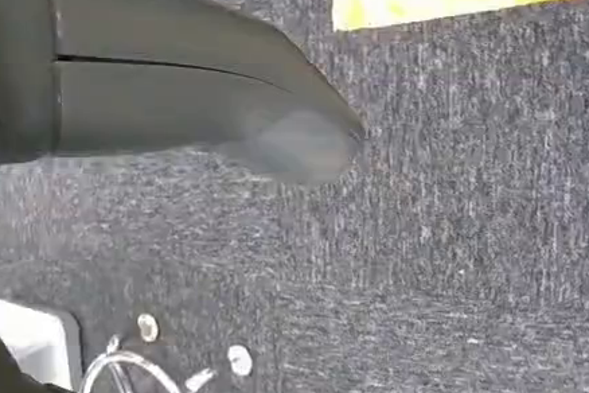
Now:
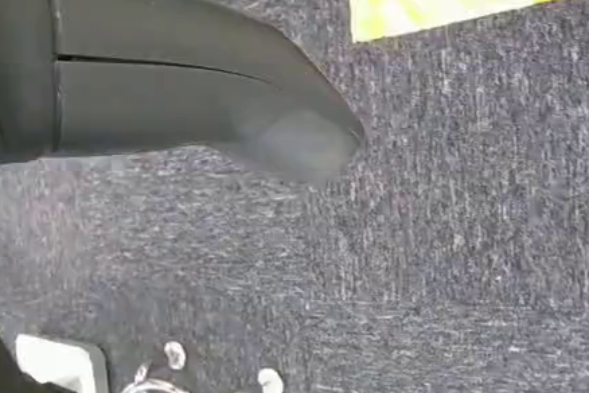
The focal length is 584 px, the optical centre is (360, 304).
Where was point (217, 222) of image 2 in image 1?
[193, 199]
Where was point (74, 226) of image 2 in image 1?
[51, 193]
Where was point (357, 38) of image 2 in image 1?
[337, 26]
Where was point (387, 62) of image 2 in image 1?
[366, 53]
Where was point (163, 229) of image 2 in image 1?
[140, 202]
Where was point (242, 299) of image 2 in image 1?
[215, 276]
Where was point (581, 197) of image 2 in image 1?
[543, 198]
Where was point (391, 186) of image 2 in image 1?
[364, 176]
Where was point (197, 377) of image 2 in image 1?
[168, 351]
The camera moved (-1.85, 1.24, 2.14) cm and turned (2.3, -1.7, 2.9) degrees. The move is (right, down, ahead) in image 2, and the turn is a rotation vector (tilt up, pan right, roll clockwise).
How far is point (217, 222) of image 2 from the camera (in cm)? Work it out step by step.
Same point in image 1: (193, 199)
Lens distortion: small
With the camera's turn undone = (193, 199) rotated by (-2.3, 1.7, -2.9) degrees = (208, 232)
Shift in y = 232 − 222 = 10 px
Pixels from centre = 232 − 304 = -72 px
Depth = (focal length × move down − pixels from centre × move ahead) / shift = (584 × 1.24 − (-72) × 2.14) / 10 = (724.16 − (-154.08)) / 10 = 878.24 / 10 = 87.8 cm
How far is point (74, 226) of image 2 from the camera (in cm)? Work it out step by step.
Same point in image 1: (51, 193)
Lens distortion: small
With the camera's turn undone = (51, 193) rotated by (-2.3, 1.7, -2.9) degrees = (70, 234)
Shift in y = 234 − 226 = 8 px, too small to triangulate
Depth ≈ 109.3 cm
